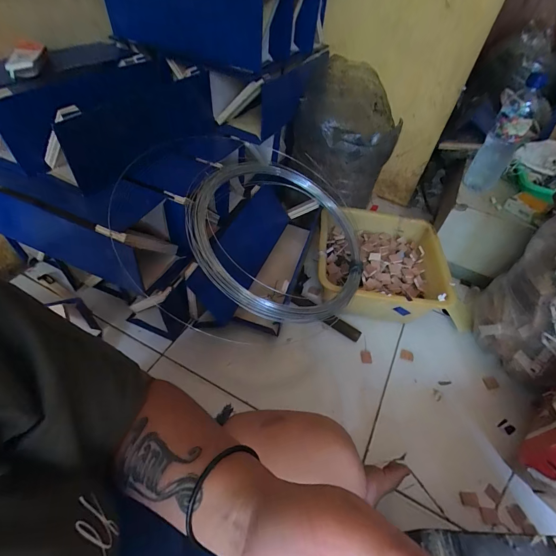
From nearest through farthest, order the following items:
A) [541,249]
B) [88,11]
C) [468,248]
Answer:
[88,11] < [541,249] < [468,248]

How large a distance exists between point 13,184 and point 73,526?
1.846 feet

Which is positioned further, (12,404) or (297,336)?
(297,336)

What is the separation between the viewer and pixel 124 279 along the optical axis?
0.516 meters

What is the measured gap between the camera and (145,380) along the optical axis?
1.011 feet

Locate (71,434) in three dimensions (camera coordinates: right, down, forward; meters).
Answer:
(-0.131, 0.099, 0.199)

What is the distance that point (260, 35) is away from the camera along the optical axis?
2.041 ft

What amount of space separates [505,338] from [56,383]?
712mm

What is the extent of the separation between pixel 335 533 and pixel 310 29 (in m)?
0.980

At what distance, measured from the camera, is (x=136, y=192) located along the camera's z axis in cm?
51.1

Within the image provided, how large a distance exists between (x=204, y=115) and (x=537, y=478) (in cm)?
87.1

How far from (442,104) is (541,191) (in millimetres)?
338

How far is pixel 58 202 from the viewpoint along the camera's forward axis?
526 millimetres

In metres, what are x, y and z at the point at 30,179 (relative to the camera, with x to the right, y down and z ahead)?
(-0.410, -0.163, 0.521)

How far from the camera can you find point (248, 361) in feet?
2.121

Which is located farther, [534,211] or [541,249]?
[534,211]

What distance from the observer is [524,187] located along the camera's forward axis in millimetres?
710

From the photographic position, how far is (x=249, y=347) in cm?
64.7

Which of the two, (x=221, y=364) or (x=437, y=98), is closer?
(x=221, y=364)

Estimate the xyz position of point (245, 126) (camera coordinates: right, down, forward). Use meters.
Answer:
(-0.079, -0.373, 0.773)

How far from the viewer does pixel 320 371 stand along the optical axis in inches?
25.26

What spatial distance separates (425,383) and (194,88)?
2.372ft

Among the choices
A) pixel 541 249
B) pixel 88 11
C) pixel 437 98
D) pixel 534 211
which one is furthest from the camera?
pixel 437 98
